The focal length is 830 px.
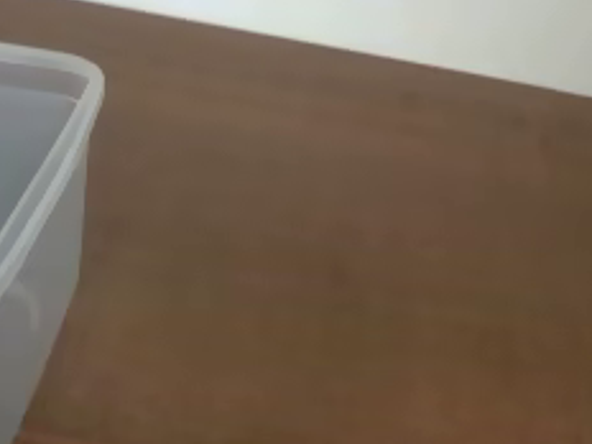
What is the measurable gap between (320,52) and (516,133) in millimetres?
161

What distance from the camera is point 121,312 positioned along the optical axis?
0.36m

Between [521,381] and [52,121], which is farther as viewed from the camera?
[521,381]

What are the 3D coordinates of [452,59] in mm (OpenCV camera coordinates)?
(121, -124, 622)

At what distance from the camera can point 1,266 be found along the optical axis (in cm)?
23.0

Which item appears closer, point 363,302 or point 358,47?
point 363,302

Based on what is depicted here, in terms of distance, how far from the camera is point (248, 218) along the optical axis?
430 millimetres

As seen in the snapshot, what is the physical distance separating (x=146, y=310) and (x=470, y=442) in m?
0.15

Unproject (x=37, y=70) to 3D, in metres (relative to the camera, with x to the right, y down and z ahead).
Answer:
(-0.096, -0.057, 0.319)

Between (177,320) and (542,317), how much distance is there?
0.17 metres

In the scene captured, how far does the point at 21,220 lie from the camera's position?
243 millimetres

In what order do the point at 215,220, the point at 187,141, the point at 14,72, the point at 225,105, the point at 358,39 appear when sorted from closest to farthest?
the point at 14,72 < the point at 215,220 < the point at 187,141 < the point at 225,105 < the point at 358,39

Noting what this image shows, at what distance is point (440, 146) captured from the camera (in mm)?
517

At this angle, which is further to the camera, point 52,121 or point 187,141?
point 187,141

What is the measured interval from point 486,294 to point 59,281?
0.20 m

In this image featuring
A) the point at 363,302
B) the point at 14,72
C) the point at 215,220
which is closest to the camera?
the point at 14,72

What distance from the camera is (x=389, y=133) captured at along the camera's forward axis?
0.53m

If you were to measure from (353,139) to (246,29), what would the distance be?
0.17 metres

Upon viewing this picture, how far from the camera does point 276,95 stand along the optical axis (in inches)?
21.59

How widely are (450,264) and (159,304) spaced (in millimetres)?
147

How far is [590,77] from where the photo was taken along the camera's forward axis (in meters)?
0.61

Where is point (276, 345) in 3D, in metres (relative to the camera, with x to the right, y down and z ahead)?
(-0.007, 0.052, 0.356)

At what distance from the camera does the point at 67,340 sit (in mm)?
346
